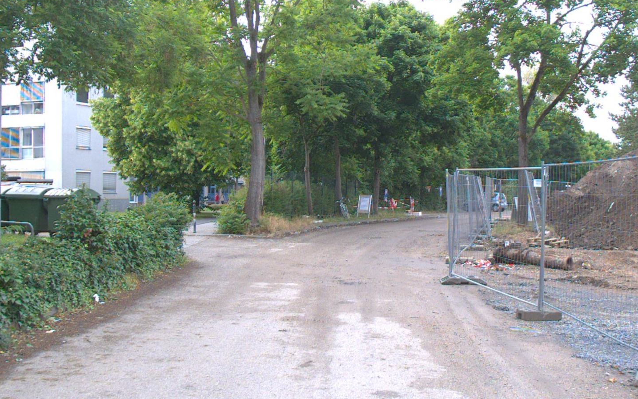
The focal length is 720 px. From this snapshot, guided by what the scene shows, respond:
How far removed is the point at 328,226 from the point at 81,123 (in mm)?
31069

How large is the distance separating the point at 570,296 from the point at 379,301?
10.5ft

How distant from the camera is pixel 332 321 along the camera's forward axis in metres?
8.79

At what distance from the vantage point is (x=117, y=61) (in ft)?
33.8

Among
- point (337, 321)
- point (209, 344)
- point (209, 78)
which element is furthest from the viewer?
point (209, 78)

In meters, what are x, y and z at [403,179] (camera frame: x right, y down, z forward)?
(6.44, -1.41, 54.46)

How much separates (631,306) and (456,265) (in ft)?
16.6

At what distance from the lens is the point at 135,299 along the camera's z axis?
10016 millimetres

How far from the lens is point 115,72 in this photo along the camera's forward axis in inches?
497

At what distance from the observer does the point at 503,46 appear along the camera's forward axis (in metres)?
21.4

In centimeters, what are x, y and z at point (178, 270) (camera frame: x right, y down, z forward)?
(-266, 127, 1364)

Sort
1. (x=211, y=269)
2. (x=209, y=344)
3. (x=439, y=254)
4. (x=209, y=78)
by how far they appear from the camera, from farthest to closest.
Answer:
(x=209, y=78), (x=439, y=254), (x=211, y=269), (x=209, y=344)

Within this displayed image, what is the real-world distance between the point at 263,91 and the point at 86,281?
50.8ft

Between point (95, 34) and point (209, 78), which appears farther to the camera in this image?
point (209, 78)

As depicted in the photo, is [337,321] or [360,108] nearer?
[337,321]

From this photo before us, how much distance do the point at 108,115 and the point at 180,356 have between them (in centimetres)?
3434

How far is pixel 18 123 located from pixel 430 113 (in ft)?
105

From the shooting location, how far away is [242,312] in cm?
921

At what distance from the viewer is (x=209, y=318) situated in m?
8.73

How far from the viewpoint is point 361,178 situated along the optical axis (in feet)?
152

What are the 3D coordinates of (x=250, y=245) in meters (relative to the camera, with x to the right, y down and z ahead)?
(-1.89, 1.20, 19.93)

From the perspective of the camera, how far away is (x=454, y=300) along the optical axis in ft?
35.3

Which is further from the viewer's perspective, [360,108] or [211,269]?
[360,108]
